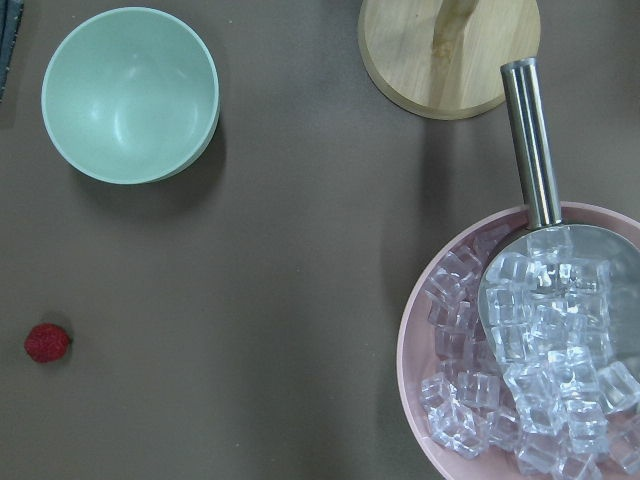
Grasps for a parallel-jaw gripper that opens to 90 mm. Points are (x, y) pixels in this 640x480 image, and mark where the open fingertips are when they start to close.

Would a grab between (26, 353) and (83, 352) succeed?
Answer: Yes

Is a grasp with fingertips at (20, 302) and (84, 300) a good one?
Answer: No

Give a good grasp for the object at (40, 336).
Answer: [[47, 309], [62, 371]]

